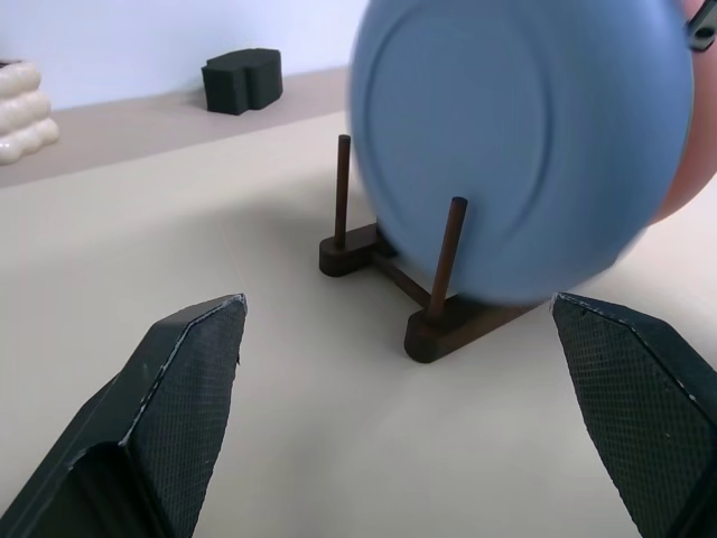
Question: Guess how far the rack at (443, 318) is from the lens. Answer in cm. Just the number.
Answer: 25.3

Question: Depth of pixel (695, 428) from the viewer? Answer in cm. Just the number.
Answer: 6.0

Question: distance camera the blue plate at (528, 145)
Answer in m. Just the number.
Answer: 0.190

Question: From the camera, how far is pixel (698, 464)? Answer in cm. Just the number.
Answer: 6.0

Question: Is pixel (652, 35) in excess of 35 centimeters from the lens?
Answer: no

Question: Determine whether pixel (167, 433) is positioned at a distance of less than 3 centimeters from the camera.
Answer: no

